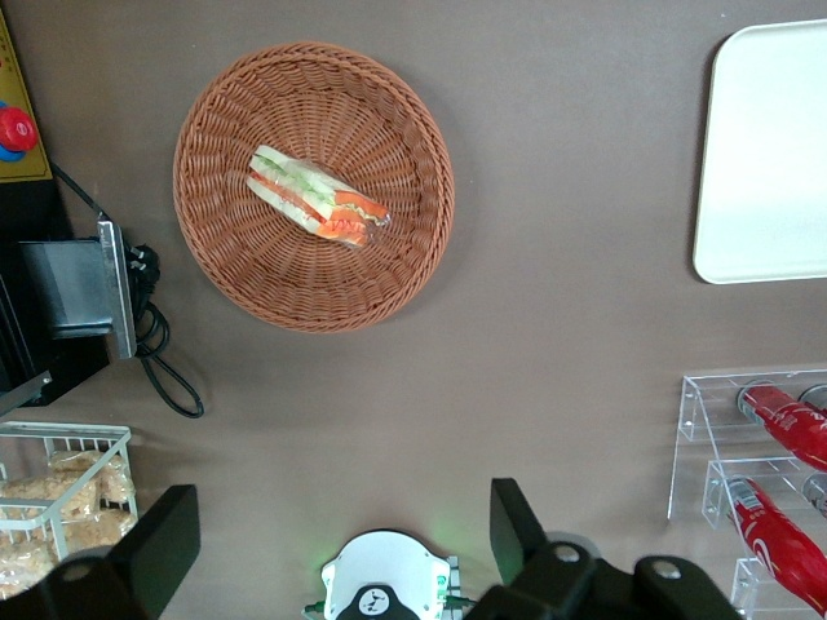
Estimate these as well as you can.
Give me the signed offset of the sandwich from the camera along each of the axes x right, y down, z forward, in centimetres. [-9.4, -10.8, 45.8]
